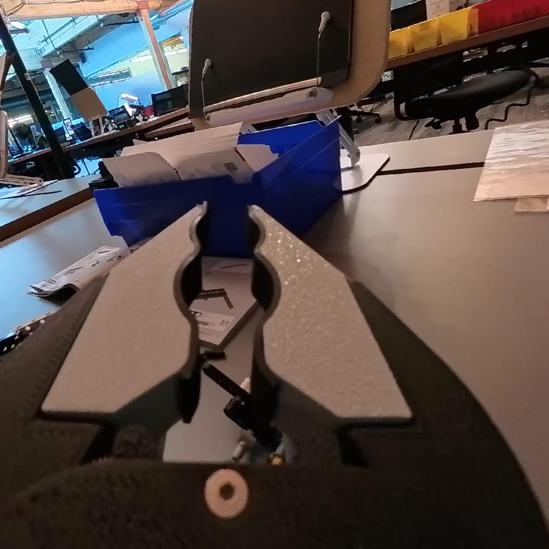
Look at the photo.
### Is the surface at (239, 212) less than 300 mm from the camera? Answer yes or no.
no

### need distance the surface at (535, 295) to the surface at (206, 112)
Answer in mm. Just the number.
486

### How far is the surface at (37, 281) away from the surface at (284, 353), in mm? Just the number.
566

